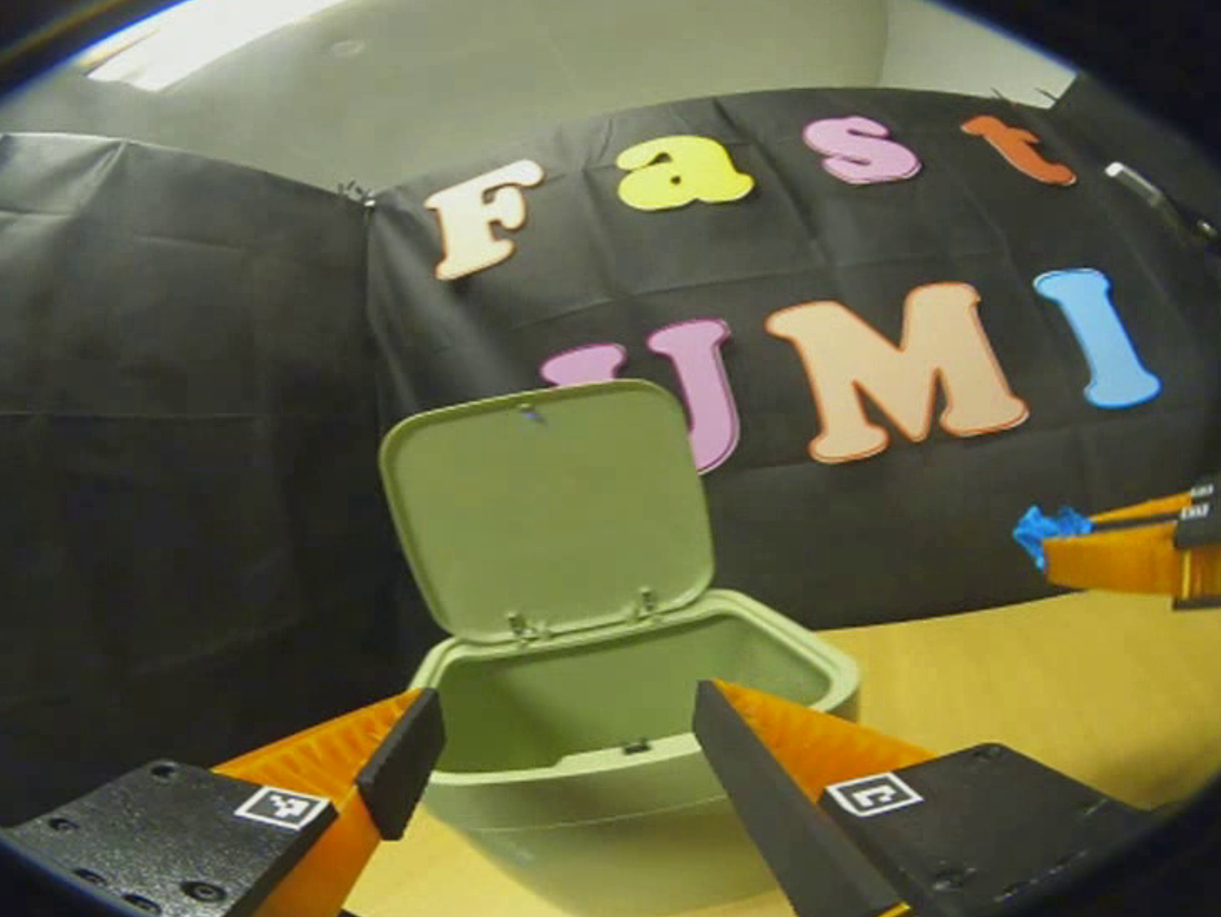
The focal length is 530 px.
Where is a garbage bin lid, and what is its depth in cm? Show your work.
Position in the image: (542, 486)
Opposite edges: (402, 542), (699, 482)
Apparent size = √((699 − 402)² + (542 − 482)²) = 303 px
Real size ≈ 21.2 cm
Depth = focal length × real size / apparent size = 530 × 21.2 / 303 = 37.1 cm
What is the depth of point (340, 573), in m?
0.85
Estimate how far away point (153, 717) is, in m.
0.47
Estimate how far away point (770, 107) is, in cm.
68.1
